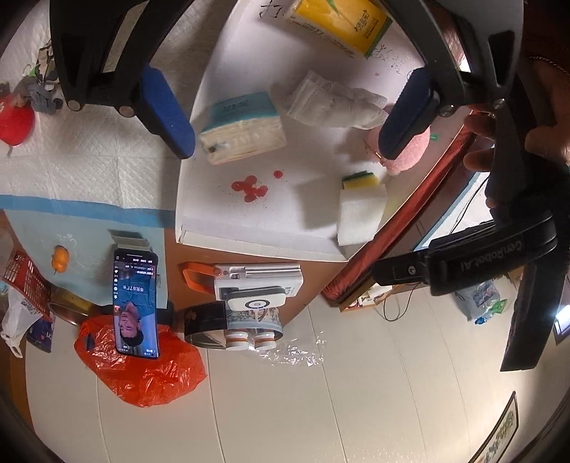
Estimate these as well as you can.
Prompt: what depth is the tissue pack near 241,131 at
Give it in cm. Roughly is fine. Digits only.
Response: 12

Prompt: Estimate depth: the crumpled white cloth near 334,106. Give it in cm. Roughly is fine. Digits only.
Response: 15

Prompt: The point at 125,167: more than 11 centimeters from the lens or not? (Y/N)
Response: Y

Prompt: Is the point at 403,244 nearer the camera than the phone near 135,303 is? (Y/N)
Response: N

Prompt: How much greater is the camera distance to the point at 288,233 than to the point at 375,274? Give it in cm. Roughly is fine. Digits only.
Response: 18

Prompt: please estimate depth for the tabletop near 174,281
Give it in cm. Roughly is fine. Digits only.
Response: 36

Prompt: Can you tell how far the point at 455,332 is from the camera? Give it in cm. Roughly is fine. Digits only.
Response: 91

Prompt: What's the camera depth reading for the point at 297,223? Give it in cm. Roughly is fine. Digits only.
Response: 30

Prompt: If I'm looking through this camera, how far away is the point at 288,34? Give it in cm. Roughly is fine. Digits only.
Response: 13

